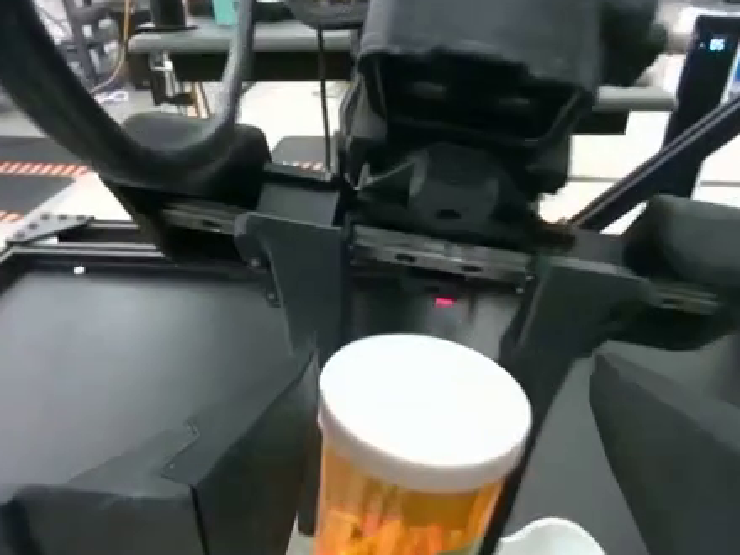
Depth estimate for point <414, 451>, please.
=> 0.098m
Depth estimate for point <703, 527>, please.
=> 0.069m
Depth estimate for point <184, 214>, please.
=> 0.150m
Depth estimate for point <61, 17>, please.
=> 4.011m
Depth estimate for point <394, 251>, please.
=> 0.154m
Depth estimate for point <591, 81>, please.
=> 0.102m
